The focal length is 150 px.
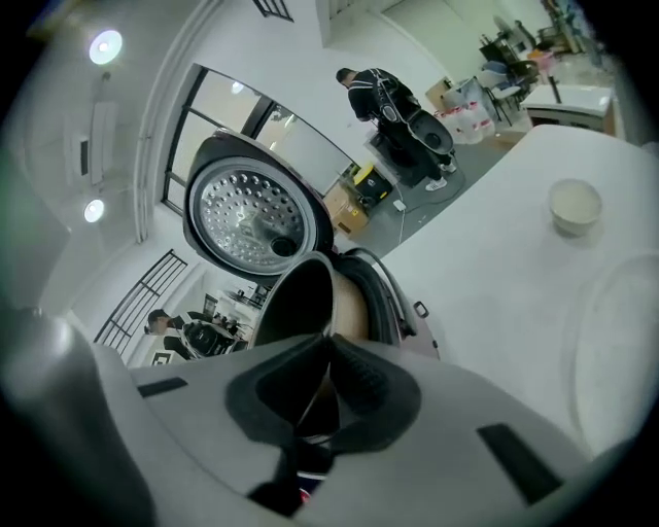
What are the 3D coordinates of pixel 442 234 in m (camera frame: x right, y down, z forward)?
(0.271, -0.061, 0.327)

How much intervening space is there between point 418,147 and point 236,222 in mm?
1806

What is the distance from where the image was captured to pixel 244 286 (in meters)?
4.236

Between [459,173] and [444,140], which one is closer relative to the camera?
[444,140]

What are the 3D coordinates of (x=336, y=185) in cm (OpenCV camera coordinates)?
(10.6, -133.1, 264.8)

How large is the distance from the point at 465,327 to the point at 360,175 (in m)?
2.627

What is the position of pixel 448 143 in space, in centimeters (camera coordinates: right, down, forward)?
(100.9, -99.1, 94.6)

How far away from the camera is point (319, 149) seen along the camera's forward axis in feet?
8.175

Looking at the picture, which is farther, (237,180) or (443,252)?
(443,252)

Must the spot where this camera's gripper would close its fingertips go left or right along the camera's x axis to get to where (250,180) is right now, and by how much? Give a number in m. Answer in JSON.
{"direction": "left", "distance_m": 0.109}

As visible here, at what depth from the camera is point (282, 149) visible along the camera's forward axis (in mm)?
2494

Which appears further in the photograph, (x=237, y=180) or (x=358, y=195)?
(x=358, y=195)

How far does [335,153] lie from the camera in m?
2.528

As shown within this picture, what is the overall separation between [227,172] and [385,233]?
192.9cm

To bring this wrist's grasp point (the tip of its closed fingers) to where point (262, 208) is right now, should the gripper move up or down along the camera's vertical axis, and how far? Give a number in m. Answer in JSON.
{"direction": "up", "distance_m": 0.135}

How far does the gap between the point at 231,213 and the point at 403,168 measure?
7.137 ft

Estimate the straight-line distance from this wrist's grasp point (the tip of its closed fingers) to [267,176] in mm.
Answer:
204

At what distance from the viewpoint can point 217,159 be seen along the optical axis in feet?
0.525

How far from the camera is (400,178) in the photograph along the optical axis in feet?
7.101

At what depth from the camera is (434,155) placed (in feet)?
4.141

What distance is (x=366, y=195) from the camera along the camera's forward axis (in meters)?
2.451

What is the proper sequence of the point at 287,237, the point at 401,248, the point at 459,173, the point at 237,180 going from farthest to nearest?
the point at 459,173
the point at 401,248
the point at 287,237
the point at 237,180

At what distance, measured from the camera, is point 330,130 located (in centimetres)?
212.9

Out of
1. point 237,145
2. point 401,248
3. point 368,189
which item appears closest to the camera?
point 237,145

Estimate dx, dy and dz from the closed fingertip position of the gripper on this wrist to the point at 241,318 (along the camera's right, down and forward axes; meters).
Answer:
(-2.890, 1.880, 4.376)

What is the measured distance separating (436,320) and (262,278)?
35.2cm

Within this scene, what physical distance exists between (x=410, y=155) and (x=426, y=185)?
0.424 metres
